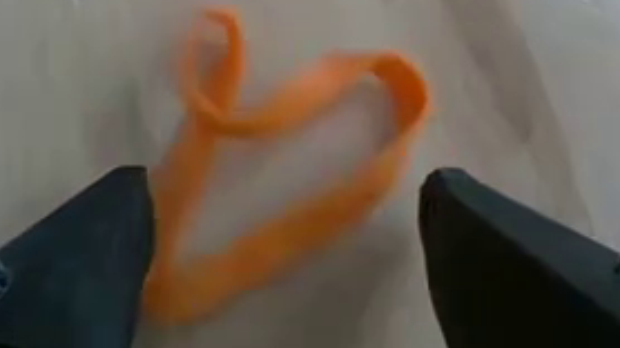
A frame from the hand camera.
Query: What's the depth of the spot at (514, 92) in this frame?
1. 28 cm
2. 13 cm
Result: 2. 13 cm
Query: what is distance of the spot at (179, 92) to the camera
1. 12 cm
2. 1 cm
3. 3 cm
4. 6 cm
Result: 1. 12 cm
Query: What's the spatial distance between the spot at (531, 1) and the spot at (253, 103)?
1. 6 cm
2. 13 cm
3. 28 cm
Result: 1. 6 cm
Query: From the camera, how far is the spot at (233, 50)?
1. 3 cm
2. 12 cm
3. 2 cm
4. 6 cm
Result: 2. 12 cm
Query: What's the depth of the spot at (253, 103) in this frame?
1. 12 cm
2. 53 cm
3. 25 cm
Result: 1. 12 cm
